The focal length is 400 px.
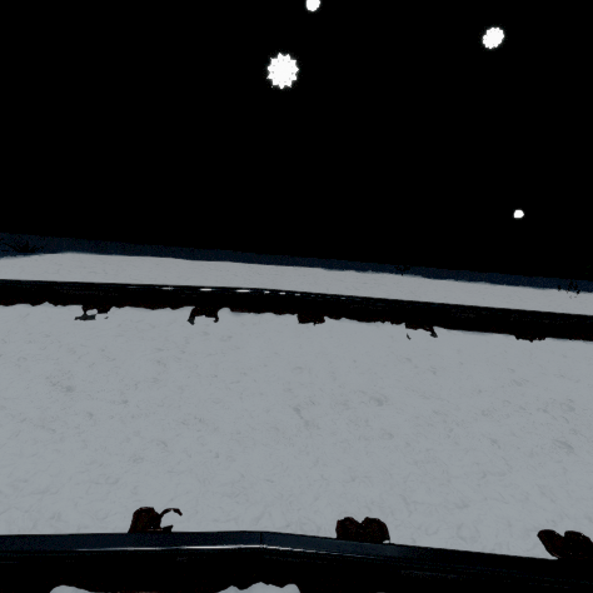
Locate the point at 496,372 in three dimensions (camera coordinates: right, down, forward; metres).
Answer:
(1.37, 0.52, 2.97)

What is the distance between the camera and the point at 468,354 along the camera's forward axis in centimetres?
313

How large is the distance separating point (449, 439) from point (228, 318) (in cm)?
174

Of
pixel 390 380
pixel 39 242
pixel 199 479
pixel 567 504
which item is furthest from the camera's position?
pixel 39 242

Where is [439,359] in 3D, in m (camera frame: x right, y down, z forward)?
(1.00, 0.44, 3.00)

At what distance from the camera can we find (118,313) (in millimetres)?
3043

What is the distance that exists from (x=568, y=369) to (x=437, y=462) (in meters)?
1.59

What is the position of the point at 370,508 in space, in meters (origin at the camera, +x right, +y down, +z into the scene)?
(0.31, 0.91, 1.81)

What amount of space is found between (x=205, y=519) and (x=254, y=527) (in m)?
0.20

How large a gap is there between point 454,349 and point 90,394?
2532 millimetres

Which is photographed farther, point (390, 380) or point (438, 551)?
point (390, 380)

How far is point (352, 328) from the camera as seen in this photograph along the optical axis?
3265mm

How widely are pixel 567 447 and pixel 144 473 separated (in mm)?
2192

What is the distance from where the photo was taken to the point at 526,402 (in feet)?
8.90

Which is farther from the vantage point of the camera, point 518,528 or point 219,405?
point 219,405

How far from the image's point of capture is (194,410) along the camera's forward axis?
2.22m

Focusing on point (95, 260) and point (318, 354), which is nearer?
point (318, 354)

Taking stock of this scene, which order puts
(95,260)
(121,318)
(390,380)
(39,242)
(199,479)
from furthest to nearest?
(39,242), (95,260), (121,318), (390,380), (199,479)

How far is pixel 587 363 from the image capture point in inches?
126

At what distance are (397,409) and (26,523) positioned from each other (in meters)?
1.91

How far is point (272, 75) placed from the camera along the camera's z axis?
2281mm

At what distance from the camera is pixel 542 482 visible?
211cm

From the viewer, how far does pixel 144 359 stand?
2594 millimetres
